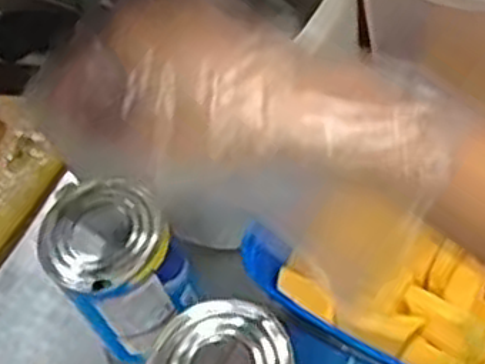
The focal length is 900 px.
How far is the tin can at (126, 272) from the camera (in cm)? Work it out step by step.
Edges: (61, 190), (167, 322)
Physical span ~ 10.4 cm
Span in pixels = sqrt((167 - 61)**2 + (322 - 190)**2) = 169 px
Depth = focal length * physical span / span in pixels = 900 * 10.4 / 169 = 55.4 cm
